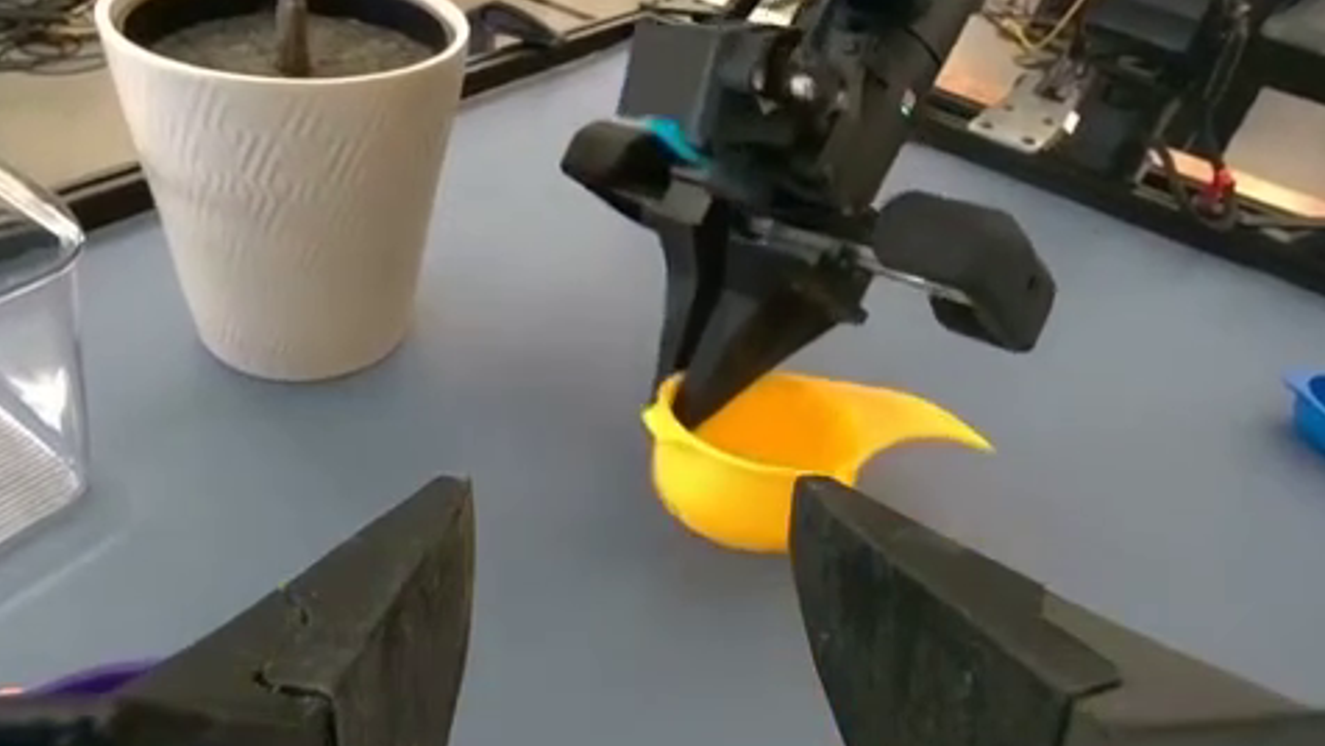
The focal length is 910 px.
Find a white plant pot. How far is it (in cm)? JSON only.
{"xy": [282, 154], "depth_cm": 29.6}
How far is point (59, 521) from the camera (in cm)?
30.4
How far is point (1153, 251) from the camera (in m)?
0.57
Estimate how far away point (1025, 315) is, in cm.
27.2
